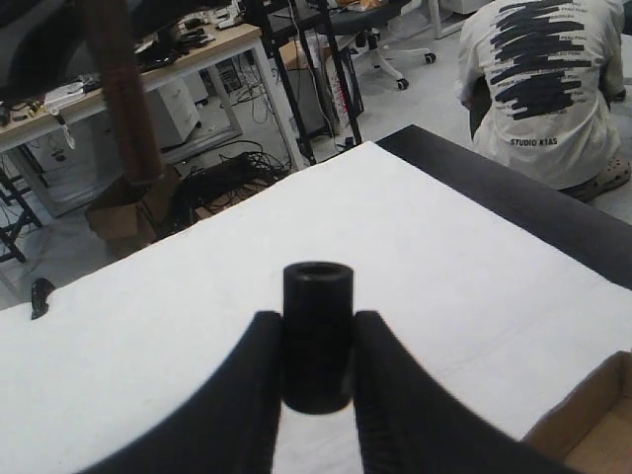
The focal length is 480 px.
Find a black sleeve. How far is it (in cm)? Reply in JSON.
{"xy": [318, 331], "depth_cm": 11.0}
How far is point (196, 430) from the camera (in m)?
0.070
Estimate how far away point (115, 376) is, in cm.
48.6
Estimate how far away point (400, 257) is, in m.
0.511
